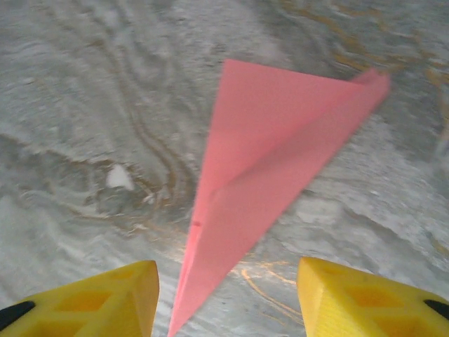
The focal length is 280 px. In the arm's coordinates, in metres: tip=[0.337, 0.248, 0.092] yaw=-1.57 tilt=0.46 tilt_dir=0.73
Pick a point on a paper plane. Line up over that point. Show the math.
Paper plane: at (266, 189)
Where the gripper would land: (266, 215)
Gap right in the picture ≈ 0.000 m
Gap up in the picture ≈ 0.015 m
Picture right, in the arm's axes = (cos(yaw), sin(yaw)) = (cos(-1.57), sin(-1.57)) = (0.001, -1.000)
Picture up, in the arm's axes = (-sin(yaw), cos(yaw)) = (1.000, 0.001)
Move = gap right · picture right + gap up · picture up = 0.000 · (0.001, -1.000) + 0.015 · (1.000, 0.001) = (0.015, 0.000) m
Goal = tip + move = (0.337, 0.248) + (0.015, 0.000) = (0.352, 0.248) m
Length of the move = √(0.015² + 0.000²) = 0.015 m
Lined up already (within 0.02 m)? 0.015 < 0.02, so yes
